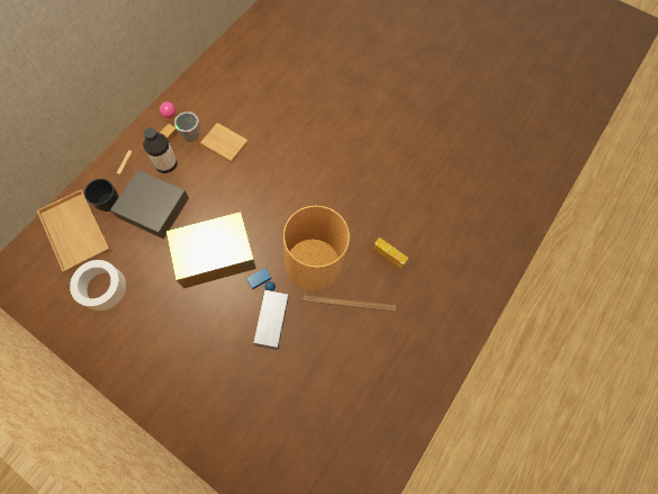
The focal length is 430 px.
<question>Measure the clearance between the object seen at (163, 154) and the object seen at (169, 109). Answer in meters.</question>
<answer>0.104</answer>
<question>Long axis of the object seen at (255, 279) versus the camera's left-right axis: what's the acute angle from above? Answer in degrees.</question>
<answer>33</answer>
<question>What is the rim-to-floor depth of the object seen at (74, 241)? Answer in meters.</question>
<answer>0.014</answer>
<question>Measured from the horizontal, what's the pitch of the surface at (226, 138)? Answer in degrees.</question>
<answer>0</answer>
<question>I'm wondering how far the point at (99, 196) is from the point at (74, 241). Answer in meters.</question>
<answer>0.129</answer>
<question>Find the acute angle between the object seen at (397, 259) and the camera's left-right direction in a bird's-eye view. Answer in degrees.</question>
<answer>37</answer>
